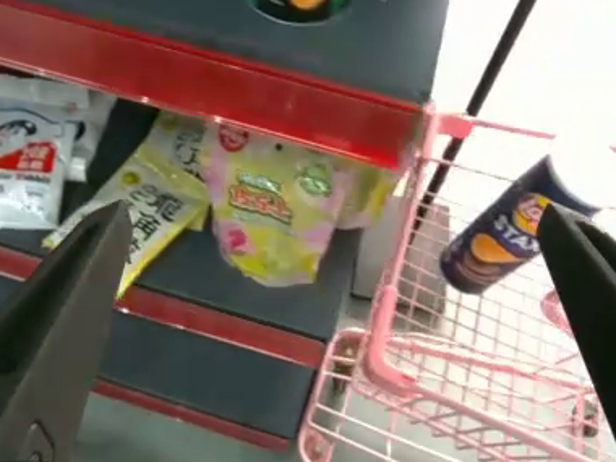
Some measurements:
From the viewpoint of this shot, is point column 573, row 145 under 30 cm away? -> No
Point column 232, row 0 is how far from point column 573, row 145? Use cm. Round it. -> 30 cm
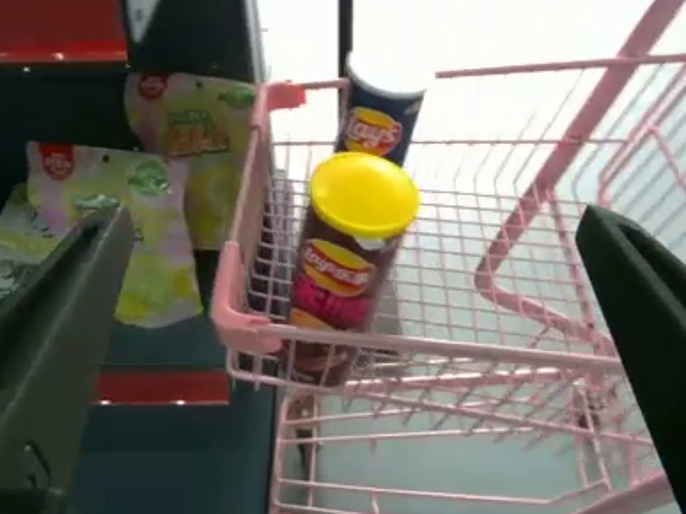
From the viewpoint of this shot, is point column 163, row 490 under 170 cm away? -> Yes
Point column 25, row 433 is how far from point column 429, row 504? Use cm. Round it. -> 106 cm
